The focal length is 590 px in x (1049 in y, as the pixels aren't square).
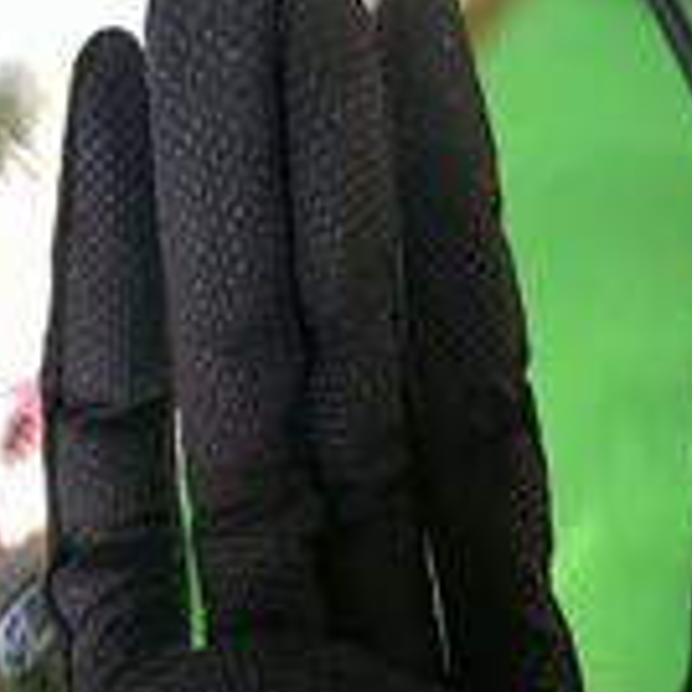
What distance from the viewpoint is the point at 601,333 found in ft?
4.162

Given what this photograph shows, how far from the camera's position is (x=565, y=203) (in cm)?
129.3

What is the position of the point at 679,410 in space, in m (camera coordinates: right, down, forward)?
(0.715, 0.078, 1.237)

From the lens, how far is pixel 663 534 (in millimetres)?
1231

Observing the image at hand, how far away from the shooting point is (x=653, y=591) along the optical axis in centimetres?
122.8

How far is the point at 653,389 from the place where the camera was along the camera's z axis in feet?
4.091

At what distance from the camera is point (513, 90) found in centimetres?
132.9

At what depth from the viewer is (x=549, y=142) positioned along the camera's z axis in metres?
1.306

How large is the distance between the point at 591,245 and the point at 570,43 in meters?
0.262

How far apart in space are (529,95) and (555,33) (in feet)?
0.320

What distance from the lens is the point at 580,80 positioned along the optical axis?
4.263 feet

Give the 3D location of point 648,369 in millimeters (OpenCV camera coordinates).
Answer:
(654, 28, 1250)

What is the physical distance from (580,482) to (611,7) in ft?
1.963

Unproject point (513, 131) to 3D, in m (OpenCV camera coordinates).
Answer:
(0.381, -0.274, 1.323)

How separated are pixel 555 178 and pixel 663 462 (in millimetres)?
416

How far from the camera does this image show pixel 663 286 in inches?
49.26
